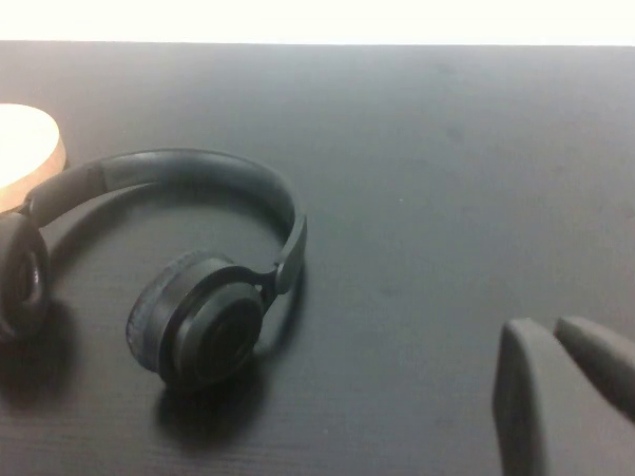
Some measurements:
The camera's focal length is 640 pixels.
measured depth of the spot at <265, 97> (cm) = 57
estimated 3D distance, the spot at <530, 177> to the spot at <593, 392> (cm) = 41
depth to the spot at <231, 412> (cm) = 32
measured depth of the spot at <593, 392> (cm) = 9
